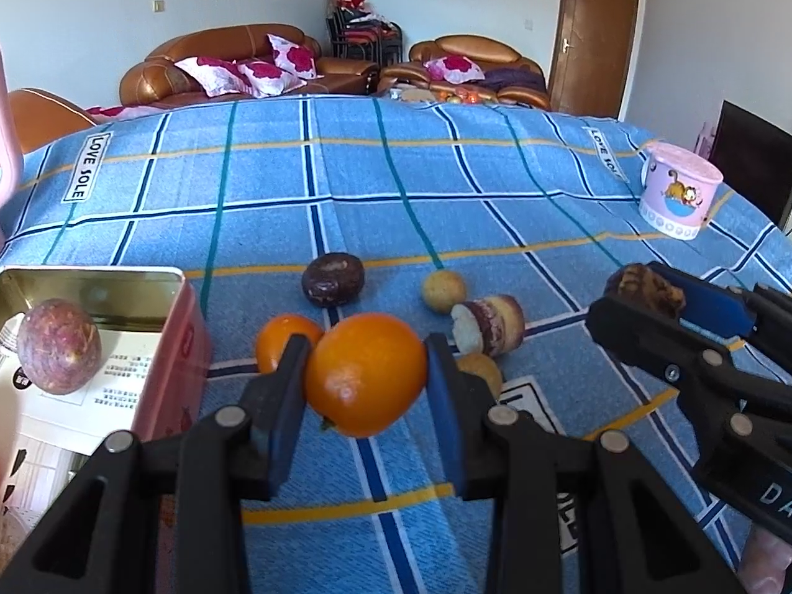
[request] Seen from the camera, does reaching the small yellow fruit at (443,290) from its left put the hand between the pink cartoon cup and the small yellow fruit at (443,290)?
[reply] No.
[request] Is the pink cartoon cup more or less of a hazard to an arm working on the right side of the view than to one on the left?
[reply] More.
[request] A vertical partition drawn in the image halfway between the small yellow fruit at (443,290) and the purple passion fruit at (59,345) splits the picture in two. Which part holds the purple passion fruit at (59,345): left or right?
[reply] Left.
[request] With fake shallow focus locked on the nearest part of the scene, which of the dark passion fruit at (333,278) or the purple passion fruit at (59,345) would look softer?
[reply] The dark passion fruit.
